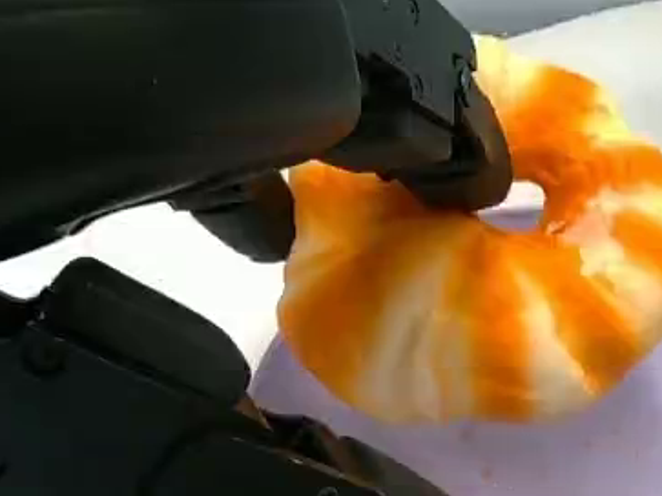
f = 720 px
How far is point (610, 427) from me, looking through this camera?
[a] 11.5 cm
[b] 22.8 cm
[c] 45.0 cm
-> b
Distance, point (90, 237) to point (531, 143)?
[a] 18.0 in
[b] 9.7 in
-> b
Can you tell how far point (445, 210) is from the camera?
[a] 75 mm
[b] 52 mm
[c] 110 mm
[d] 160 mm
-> d
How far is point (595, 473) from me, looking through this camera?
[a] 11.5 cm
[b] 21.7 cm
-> b
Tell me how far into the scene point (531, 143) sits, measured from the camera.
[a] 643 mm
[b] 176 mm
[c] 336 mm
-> b
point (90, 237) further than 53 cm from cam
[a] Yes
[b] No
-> b
